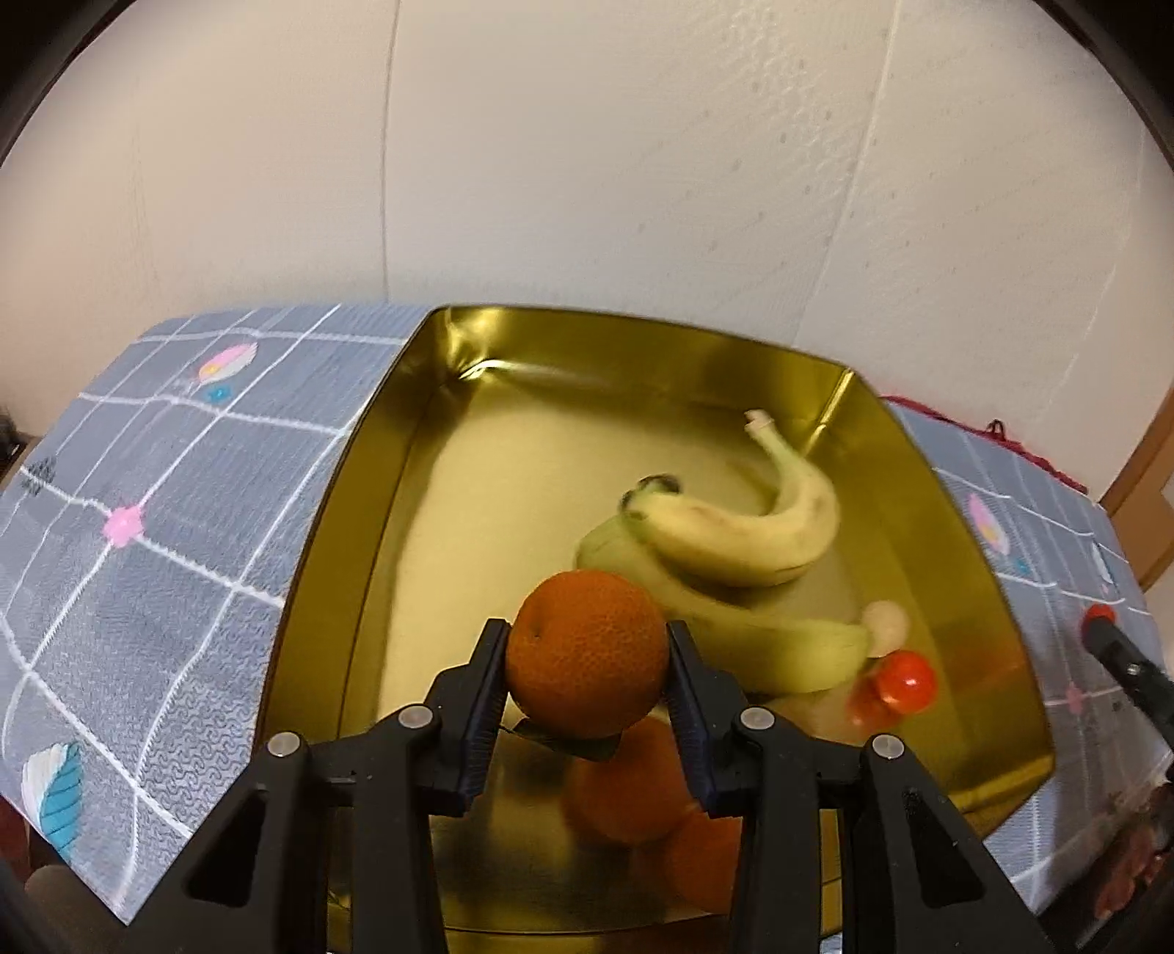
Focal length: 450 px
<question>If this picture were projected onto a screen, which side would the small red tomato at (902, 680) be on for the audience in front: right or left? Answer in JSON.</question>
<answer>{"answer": "right"}</answer>
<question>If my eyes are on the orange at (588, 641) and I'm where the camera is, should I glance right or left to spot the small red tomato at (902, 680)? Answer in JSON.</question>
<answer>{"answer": "right"}</answer>
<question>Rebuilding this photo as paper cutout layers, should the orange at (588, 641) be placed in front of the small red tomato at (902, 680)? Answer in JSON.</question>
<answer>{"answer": "yes"}</answer>
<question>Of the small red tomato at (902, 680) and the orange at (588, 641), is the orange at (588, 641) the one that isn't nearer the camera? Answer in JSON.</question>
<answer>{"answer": "no"}</answer>
